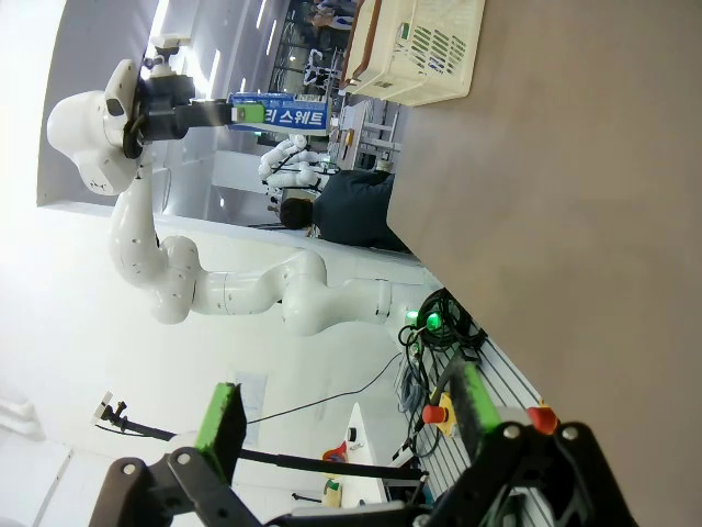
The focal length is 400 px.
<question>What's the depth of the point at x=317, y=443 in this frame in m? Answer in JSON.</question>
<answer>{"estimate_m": 2.17}</answer>
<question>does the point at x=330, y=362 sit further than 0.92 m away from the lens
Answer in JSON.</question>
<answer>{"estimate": true}</answer>
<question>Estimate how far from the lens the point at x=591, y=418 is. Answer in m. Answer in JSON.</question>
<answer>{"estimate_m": 0.30}</answer>
